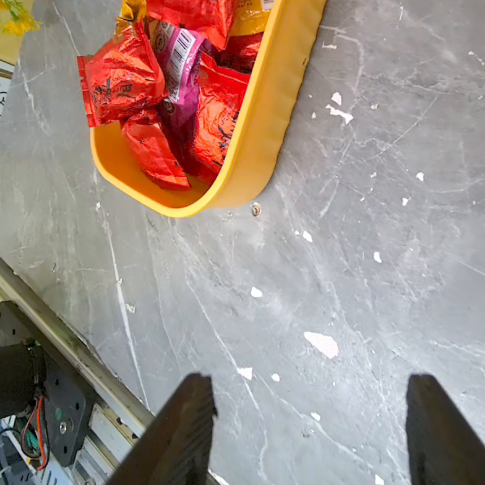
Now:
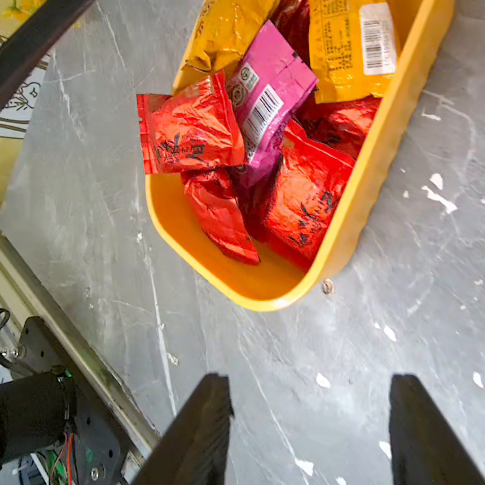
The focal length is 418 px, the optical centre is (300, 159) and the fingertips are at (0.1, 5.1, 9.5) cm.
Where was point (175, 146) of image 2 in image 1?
[107, 89]
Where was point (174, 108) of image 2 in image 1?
[103, 55]
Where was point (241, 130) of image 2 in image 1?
[164, 69]
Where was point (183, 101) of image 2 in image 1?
[111, 48]
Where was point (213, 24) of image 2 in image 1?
out of view
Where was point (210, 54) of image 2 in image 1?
[133, 7]
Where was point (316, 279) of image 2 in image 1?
[226, 179]
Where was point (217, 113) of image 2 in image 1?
[140, 55]
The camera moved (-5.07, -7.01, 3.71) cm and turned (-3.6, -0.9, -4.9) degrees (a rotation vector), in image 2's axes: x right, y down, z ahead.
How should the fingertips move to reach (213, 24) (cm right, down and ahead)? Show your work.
Match in image 1: out of view, so can't triangulate
Estimated depth ≈ 25.5 cm
Right of the camera ≈ -5.4 cm
Down from the camera ≈ -7.7 cm
Offset = (right, down, depth) − fingertips = (-5.4, -7.7, 25.5) − (0.1, 5.1, 9.5) = (-5.5, -12.8, 16.0) cm
If I closed now, would that point be between the fingertips? no
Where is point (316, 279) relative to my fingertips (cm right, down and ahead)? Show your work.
Match in image 1: (226, 179)
Lens distortion: small
Corrected for the turn = (226, 179) rotated by (3.6, 0.9, 4.9) degrees = (232, 147)
Disparity in y = 147 − 279 = -132 px
Pixels from centre = 147 − 159 = -12 px
Depth = (focal length × move down − pixels from centre × move ahead) / disparity = (418 × (-7.01) − (-12) × 3.71) / (-132) = (-2930.18 − (-44.52)) / (-132) = -2885.66 / (-132) = 21.9 cm
Right of the camera ≈ 0.8 cm
Down from the camera ≈ 5.9 cm
Offset = (right, down, depth) − fingertips = (0.8, 5.9, 21.9) − (0.1, 5.1, 9.5) = (0.7, 0.8, 12.4) cm
If I closed now, would that point be between the fingertips? no
